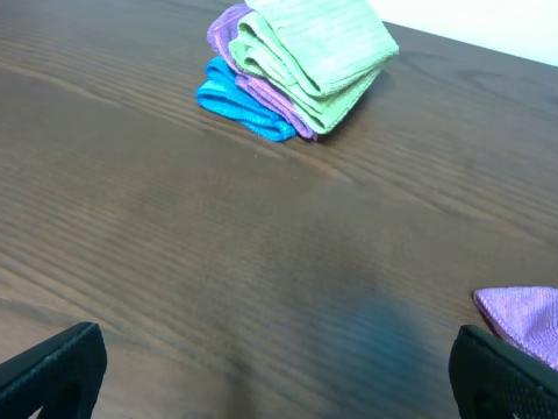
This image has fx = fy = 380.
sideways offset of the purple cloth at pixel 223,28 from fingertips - Left 4.2 cm
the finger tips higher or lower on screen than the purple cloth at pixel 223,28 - Lower
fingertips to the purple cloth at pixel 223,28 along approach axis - 27.8 cm
